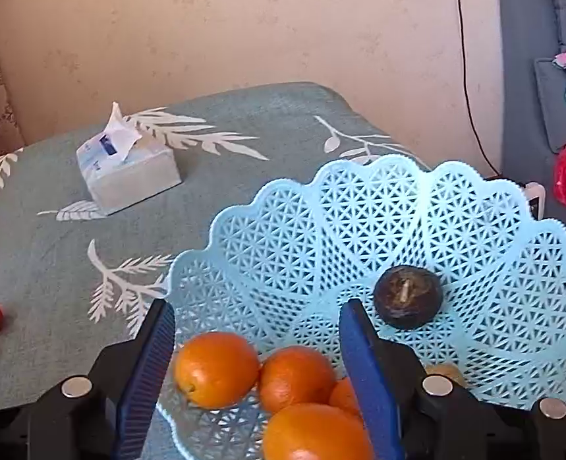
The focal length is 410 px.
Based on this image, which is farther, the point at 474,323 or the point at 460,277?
the point at 460,277

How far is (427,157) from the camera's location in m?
1.45

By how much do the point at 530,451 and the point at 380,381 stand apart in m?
0.04

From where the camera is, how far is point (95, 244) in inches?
13.57

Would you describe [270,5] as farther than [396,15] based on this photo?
No

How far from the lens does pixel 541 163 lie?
1266 mm

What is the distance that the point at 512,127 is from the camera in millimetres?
1368

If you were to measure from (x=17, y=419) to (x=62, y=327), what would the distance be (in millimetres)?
229

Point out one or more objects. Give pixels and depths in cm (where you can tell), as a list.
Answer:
- small brown fruit [445,372]
- dark fruit [407,298]: 20.6 cm
- light blue lattice basket [475,210]: 22.9 cm

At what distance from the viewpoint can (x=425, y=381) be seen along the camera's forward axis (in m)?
0.08

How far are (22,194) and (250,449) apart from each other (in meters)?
0.47

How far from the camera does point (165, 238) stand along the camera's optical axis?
1.113ft

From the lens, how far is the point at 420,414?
75 mm

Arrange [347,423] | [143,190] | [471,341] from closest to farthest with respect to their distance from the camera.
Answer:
[347,423] < [471,341] < [143,190]

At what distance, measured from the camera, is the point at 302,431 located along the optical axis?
0.14 meters

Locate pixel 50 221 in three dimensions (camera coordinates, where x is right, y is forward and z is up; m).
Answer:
(-0.254, 0.393, 0.007)

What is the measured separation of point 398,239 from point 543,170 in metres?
1.35

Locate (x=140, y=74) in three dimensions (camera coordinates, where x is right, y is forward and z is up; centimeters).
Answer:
(-42.2, 109.1, 46.1)
